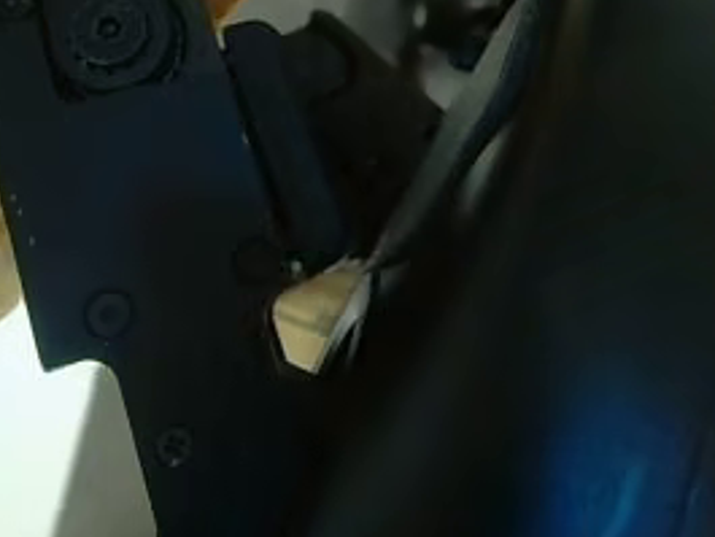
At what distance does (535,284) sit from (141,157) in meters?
0.04

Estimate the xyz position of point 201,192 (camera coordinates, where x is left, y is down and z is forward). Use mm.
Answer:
(14, -7, 74)

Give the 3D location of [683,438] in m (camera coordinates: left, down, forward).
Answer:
(-0.021, 0.011, 0.057)

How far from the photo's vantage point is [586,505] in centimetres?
5.5

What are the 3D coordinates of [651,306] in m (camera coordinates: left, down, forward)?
(-0.020, 0.002, 0.058)

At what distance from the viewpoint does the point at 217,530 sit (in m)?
0.07

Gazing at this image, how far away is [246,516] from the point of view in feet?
0.24

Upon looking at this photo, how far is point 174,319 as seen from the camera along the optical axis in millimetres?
74

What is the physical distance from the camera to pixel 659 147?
62mm

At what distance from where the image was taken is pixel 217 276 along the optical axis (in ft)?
0.24

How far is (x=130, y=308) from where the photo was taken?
7.4 cm

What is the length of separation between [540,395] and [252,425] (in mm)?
28

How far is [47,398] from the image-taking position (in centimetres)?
59.7

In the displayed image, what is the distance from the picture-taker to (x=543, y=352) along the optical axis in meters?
0.06
